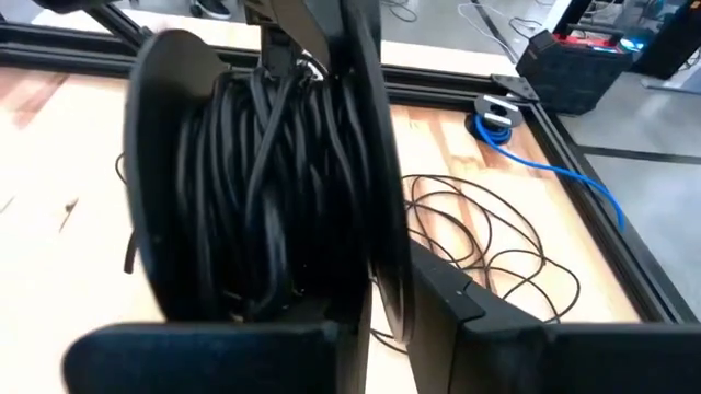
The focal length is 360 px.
pixel x=167, y=228 to pixel x=486, y=256 dist (inches) = 13
point-to-point distance pixel x=675, y=205–pixel x=141, y=290 (inches) = 87
front-most of pixel x=615, y=44, pixel x=141, y=290 = pixel x=141, y=290
pixel x=167, y=228 camera depth (inches) = 3
farther from viewpoint pixel x=675, y=205 vs pixel x=506, y=378 = pixel x=675, y=205
